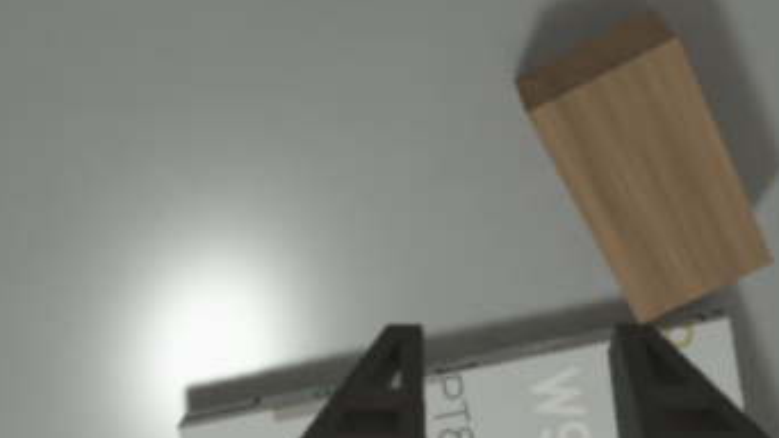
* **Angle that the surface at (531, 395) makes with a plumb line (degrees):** 71 degrees
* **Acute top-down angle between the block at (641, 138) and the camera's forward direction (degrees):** 25 degrees
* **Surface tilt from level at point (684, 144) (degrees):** 0 degrees
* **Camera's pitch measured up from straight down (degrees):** 31 degrees
